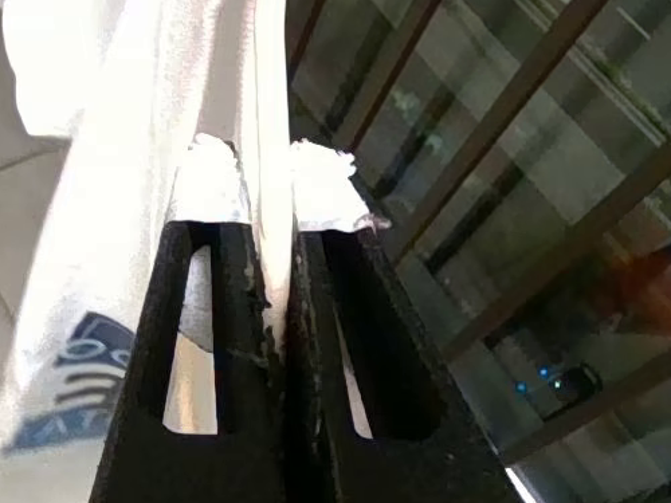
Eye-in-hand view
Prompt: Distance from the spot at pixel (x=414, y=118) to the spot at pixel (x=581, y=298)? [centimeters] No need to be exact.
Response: ~25 cm

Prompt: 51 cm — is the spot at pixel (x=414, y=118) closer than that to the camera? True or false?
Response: false

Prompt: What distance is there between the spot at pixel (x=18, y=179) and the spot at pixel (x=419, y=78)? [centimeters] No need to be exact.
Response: ~83 cm

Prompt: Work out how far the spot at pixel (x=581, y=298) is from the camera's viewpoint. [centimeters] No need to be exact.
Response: ~87 cm

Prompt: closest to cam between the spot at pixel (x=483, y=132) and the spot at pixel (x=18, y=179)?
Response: the spot at pixel (x=483, y=132)

